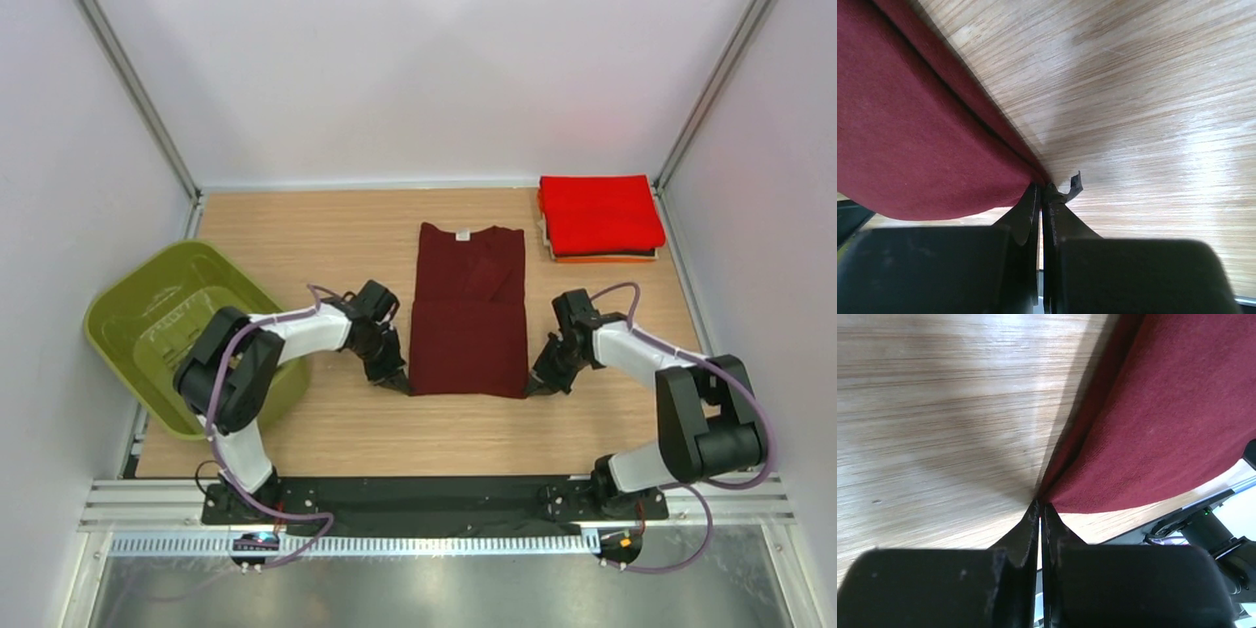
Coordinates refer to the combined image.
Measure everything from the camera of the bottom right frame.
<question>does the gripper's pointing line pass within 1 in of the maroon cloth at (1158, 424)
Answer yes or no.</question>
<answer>No.</answer>
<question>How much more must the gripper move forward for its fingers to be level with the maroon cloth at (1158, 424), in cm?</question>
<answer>1.9</answer>
